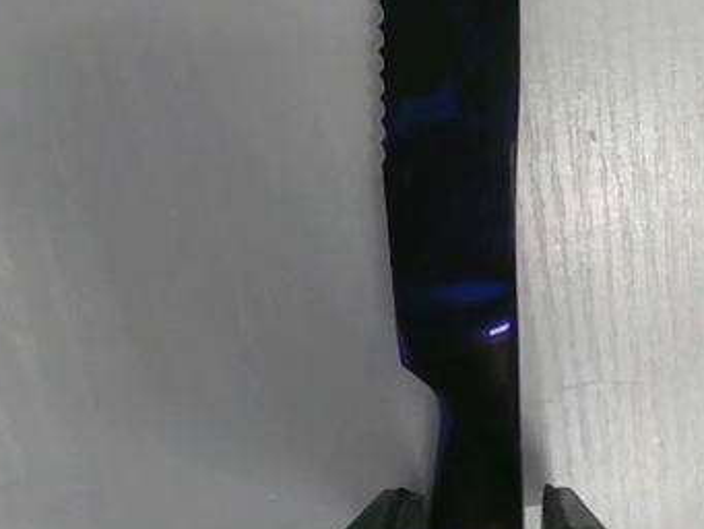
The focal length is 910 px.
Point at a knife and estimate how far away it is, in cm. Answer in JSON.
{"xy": [451, 139], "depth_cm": 12.9}
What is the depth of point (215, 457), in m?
0.146
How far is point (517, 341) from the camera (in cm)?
15.1
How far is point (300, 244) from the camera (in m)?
0.138
